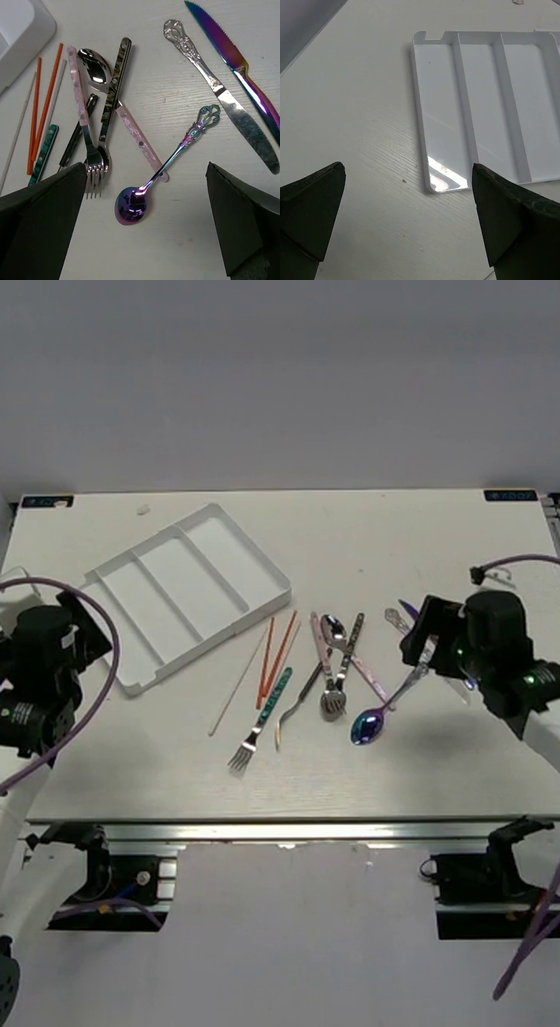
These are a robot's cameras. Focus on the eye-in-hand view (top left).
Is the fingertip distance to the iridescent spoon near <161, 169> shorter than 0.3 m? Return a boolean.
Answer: true
